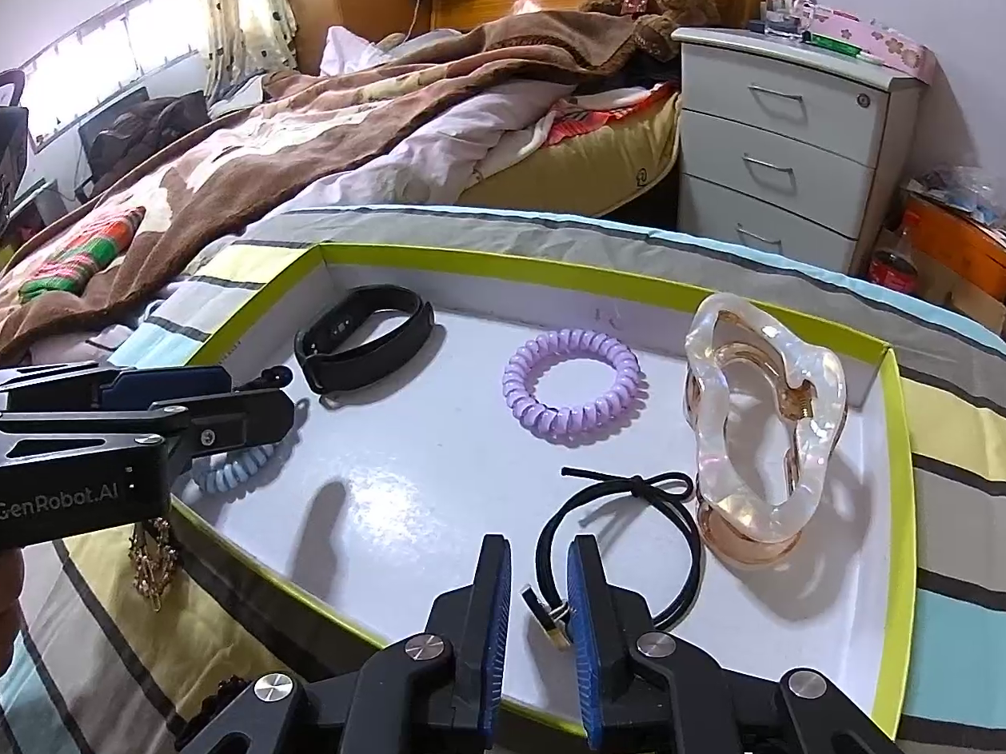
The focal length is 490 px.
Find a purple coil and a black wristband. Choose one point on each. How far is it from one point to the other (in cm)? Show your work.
Purple coil: at (553, 423), depth: about 17.1 cm
Black wristband: at (353, 369), depth: about 19.2 cm
Gap across the image: about 8.4 cm
Depth gap = 19.2 - 17.1 = 2.1 cm
Straight-line distance = sqrt(gap across the image^2 + depth gap^2) = sqrt(8.4^2 + 2.1^2) = 8.7 cm
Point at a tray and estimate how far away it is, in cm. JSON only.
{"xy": [371, 510], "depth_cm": 16.2}
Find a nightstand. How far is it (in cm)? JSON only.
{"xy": [793, 134], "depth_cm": 63.4}
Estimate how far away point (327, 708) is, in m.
0.065
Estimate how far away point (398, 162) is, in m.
0.545
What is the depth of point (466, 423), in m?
0.182
